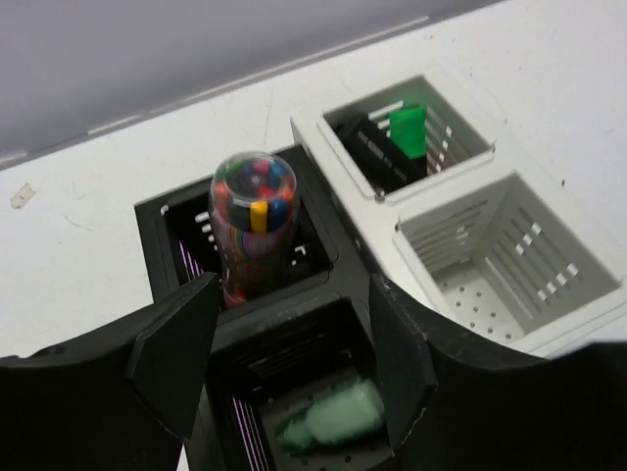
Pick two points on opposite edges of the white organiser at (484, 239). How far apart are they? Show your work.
Physical span: about 18.0 cm
Edge pixels: (348, 102), (578, 340)
Span in the image = sqrt((578 - 348)^2 + (340 - 102)^2) = 331 px
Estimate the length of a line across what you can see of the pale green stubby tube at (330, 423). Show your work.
Physical span: about 2.7 cm
Edge pixels: (321, 398), (338, 444)
Span in the image = sqrt((338 - 321)^2 + (444 - 398)^2) = 49 px
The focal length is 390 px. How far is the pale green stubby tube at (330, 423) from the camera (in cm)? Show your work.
Depth = focal length * physical span / span in the image = 390 * 2.7 / 49 = 21.5 cm
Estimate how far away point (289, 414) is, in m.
0.26
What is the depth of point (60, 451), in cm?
6.1
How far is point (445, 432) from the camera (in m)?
0.07
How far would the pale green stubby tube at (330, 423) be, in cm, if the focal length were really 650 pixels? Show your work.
Depth = focal length * physical span / span in the image = 650 * 2.7 / 49 = 35.8 cm
